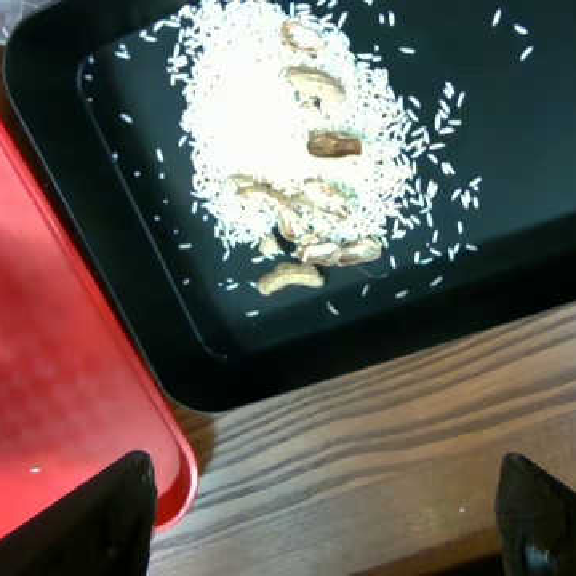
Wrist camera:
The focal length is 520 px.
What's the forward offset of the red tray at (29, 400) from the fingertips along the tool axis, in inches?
About 6.7 inches along the axis.
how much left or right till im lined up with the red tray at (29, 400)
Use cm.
Looks like 17.2 centimetres left.
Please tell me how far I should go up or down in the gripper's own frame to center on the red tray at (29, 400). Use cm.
It's 11.3 centimetres down in the gripper's frame.
